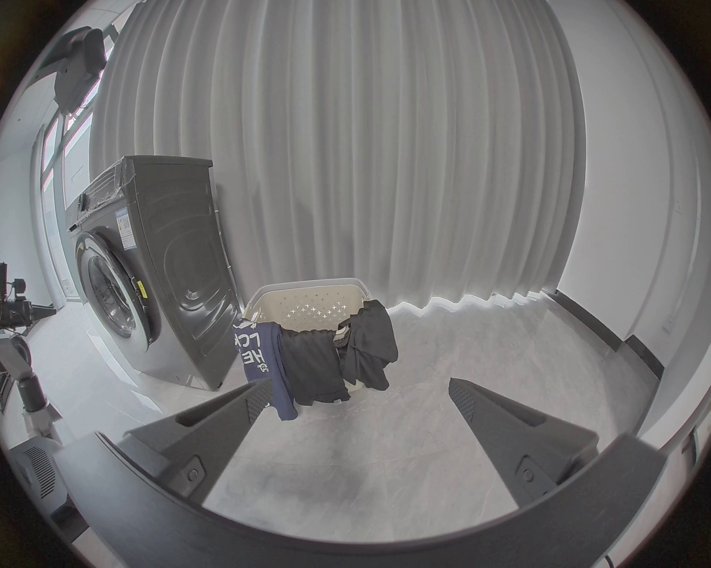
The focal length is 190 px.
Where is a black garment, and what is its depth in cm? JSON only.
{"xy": [371, 348], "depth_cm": 48.3}
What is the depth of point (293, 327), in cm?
76.1
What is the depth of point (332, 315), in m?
0.77
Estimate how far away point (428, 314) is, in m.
1.09
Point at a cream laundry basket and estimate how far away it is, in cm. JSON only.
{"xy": [309, 304], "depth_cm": 73.0}
